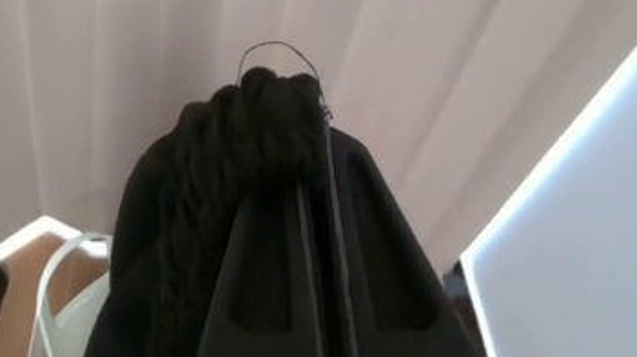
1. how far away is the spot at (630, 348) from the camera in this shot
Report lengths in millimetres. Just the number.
887
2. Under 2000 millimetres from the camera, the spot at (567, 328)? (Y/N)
Y
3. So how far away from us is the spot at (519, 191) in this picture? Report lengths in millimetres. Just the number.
1176
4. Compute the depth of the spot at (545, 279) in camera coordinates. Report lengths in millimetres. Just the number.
1093
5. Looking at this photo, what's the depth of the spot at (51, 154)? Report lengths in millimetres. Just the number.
1043
